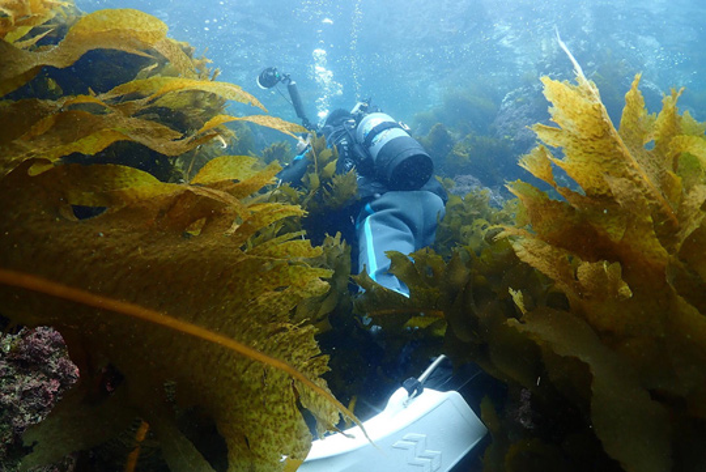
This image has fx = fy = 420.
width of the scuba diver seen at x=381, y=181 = 0.6 m
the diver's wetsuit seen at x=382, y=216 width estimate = 0.5 m
